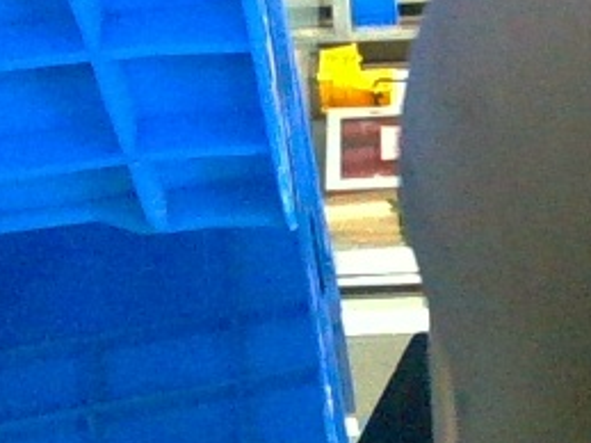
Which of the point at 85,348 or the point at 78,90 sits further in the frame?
the point at 85,348

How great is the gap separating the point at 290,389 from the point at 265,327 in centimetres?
2.6

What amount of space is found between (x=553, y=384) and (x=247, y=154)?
0.421 ft

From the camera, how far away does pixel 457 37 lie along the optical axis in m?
0.067

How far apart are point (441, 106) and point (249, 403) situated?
259mm

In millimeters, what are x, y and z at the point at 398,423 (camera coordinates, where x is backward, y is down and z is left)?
(-88, 19, -10)

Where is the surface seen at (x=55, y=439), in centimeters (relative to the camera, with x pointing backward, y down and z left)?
(-32.1, 7.1, 7.6)

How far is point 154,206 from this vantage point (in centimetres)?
18.9

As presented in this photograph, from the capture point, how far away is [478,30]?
0.214ft

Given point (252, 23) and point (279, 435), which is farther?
point (279, 435)

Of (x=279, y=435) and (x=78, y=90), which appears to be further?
(x=279, y=435)

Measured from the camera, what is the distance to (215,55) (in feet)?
0.539

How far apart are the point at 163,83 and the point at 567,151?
11.9 centimetres

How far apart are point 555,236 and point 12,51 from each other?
0.116 metres

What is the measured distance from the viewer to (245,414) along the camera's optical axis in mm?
315

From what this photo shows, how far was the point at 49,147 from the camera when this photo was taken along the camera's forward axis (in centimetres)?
17.6

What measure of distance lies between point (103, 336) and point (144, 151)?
0.179 metres

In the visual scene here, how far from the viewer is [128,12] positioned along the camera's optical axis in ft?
0.512

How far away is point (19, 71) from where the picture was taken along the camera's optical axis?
0.166 meters

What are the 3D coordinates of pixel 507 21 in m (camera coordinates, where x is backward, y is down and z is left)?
(-0.063, -0.014, -0.015)

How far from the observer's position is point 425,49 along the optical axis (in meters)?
0.071
